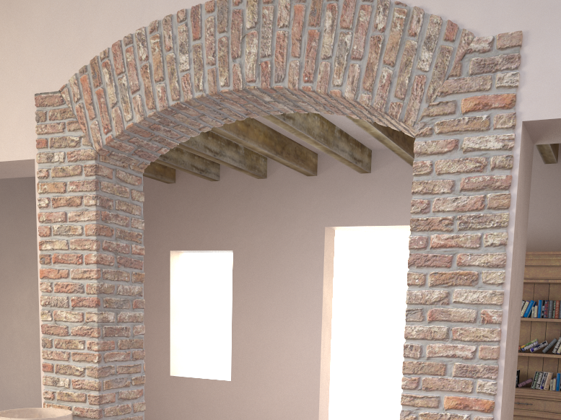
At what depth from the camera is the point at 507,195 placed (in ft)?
9.06

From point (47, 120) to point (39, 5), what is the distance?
1.97 feet

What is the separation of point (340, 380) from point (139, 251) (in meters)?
5.73

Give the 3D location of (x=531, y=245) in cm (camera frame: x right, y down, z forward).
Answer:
(207, 27, 544)

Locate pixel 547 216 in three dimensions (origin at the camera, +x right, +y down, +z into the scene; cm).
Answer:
(218, 3, 543)

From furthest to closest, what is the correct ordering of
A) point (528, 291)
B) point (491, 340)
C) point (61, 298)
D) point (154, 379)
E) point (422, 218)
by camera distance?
point (154, 379)
point (528, 291)
point (61, 298)
point (422, 218)
point (491, 340)

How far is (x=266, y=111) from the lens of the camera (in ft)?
12.4

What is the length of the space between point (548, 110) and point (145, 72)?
201 cm

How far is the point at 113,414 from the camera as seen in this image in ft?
12.2

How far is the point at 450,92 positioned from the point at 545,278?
8.94 ft

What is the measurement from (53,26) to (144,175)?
292cm

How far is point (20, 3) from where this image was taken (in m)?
4.21

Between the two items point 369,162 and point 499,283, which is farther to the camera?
point 369,162

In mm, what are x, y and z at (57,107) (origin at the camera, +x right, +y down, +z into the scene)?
(-1204, -513, 4003)

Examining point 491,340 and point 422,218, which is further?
point 422,218

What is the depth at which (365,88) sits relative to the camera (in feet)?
10.3

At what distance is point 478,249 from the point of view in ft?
9.13

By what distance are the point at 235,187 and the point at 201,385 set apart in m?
2.04

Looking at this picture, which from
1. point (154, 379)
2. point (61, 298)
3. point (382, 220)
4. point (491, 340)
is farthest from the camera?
point (154, 379)

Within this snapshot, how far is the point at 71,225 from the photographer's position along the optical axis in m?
3.86

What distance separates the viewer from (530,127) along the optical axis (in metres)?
2.87

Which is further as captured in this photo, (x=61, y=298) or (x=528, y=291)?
(x=528, y=291)

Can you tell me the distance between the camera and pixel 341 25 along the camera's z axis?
3.23 metres
